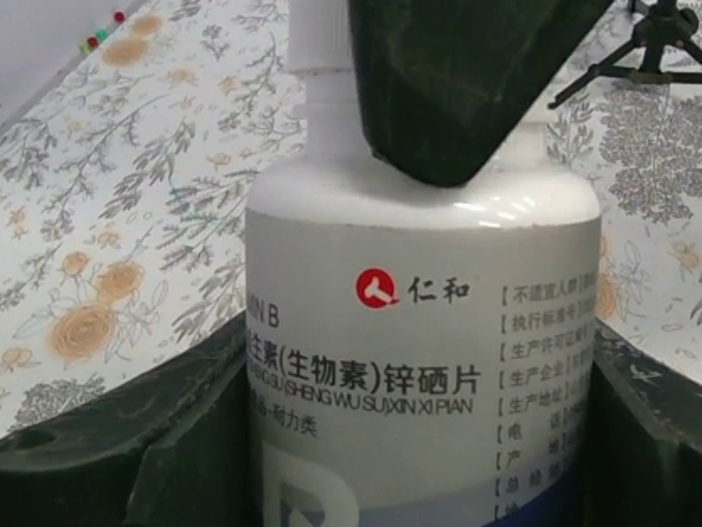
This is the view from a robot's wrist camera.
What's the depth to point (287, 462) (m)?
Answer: 0.094 m
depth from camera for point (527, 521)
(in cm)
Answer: 9.2 cm
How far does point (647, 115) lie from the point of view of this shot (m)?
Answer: 0.534 m
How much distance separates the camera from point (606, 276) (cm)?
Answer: 45.2 cm
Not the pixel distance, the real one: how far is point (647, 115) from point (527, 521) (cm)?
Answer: 51.0 cm
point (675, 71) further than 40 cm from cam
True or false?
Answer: true
